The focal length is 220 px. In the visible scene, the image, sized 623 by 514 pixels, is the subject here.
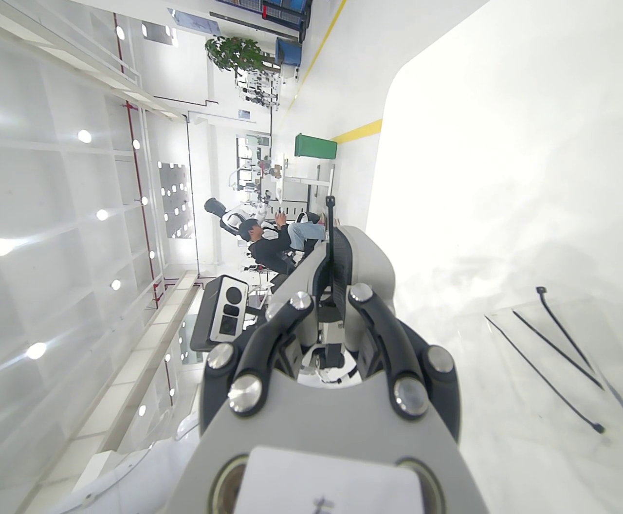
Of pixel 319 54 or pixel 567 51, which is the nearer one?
pixel 567 51

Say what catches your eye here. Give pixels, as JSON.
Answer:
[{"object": "zip tie", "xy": [331, 228]}]

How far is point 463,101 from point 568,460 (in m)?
0.345

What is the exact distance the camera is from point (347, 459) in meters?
0.048

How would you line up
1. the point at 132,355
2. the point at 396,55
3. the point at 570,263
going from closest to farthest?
the point at 570,263 → the point at 396,55 → the point at 132,355

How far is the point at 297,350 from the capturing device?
8.4 centimetres

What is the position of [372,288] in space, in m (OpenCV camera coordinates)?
(0.019, 0.021, 0.097)

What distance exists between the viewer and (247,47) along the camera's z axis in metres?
4.076

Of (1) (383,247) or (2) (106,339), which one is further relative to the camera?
(2) (106,339)

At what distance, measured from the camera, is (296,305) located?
0.084 metres

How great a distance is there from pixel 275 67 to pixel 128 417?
722.8cm

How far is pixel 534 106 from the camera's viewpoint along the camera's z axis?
191 millimetres

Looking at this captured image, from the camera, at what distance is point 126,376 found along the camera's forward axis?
14.174 ft

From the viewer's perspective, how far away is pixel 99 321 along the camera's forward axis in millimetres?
4115

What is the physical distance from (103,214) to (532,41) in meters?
6.132

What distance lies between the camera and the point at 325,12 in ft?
9.534

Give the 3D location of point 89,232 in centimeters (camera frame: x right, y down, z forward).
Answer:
(-443.8, -14.8, 399.6)

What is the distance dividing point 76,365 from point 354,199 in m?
5.416
